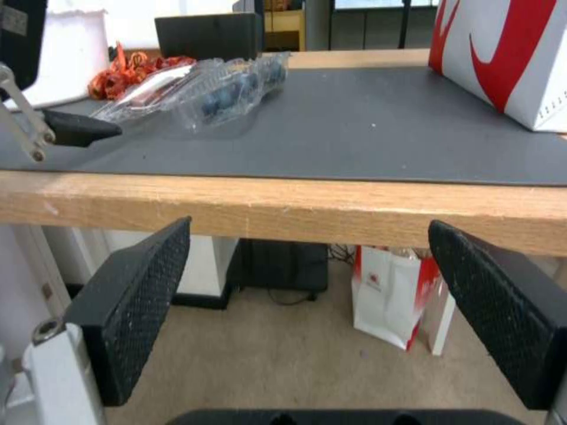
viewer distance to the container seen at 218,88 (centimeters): 32.4
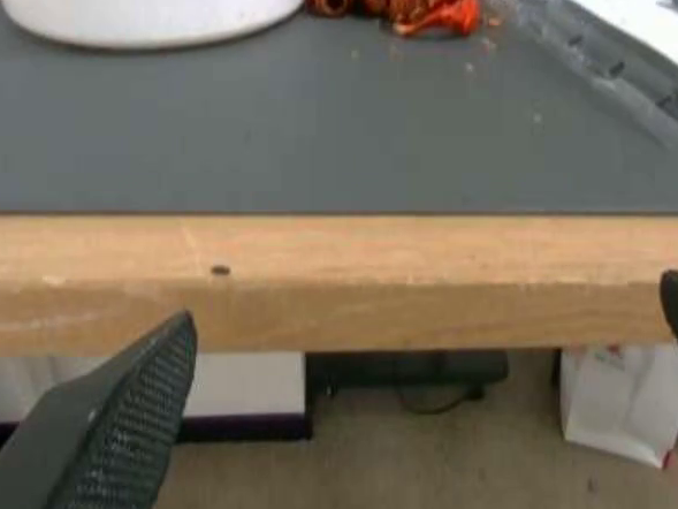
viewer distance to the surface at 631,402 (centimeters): 105.4
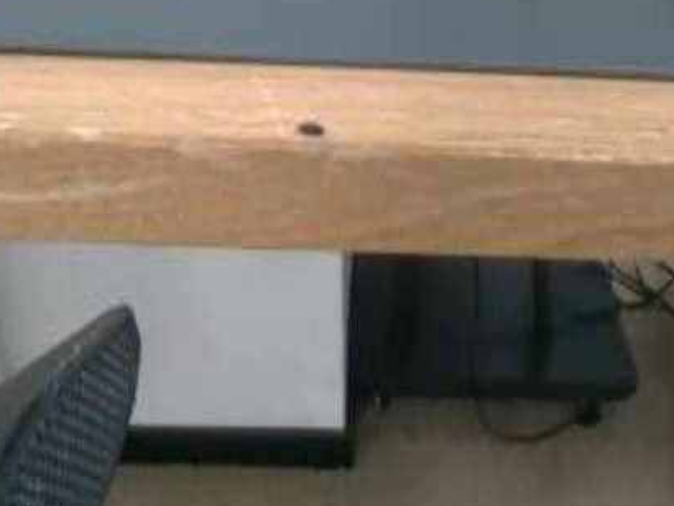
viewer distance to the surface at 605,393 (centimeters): 117.5
